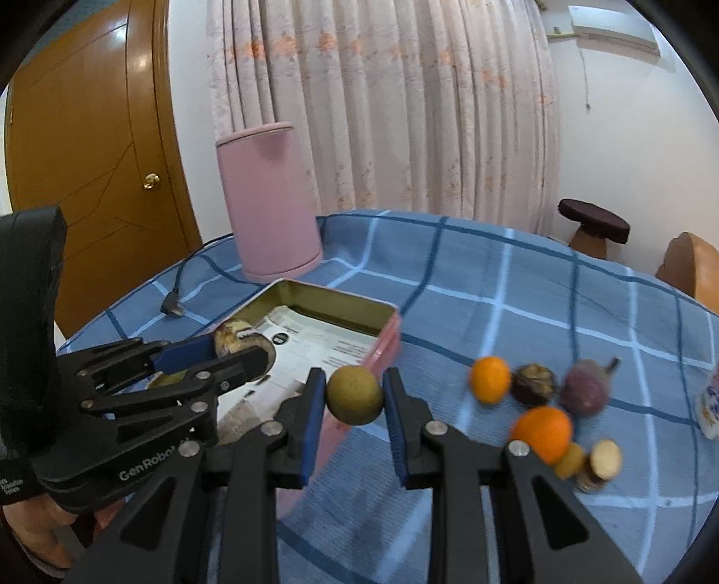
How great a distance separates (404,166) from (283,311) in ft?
3.516

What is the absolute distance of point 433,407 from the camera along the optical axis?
20.3 centimetres

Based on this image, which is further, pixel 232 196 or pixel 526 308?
pixel 232 196

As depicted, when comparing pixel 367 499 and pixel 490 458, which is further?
pixel 367 499

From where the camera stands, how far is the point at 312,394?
0.096 metres

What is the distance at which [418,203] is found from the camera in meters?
1.279

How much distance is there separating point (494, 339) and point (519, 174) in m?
1.920

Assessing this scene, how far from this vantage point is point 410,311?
31.1cm

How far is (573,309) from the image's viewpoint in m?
0.265

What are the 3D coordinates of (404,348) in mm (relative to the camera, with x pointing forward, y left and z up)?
(263, -52, -40)

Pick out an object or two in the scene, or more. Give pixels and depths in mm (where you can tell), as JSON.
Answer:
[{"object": "round olive-brown fruit", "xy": [355, 394], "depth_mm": 105}, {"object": "dark wrinkled fruit", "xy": [533, 384], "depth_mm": 181}, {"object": "purple fruit", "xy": [584, 393]}]

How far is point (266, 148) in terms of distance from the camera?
29.7 cm

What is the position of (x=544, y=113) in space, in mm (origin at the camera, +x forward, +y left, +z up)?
(1305, -1478, 1483)

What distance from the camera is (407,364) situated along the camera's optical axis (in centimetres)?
24.6

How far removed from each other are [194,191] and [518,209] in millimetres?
2027

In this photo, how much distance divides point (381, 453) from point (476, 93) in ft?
5.506

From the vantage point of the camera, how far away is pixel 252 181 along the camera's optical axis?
0.319 meters

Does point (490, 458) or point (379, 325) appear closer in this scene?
point (490, 458)
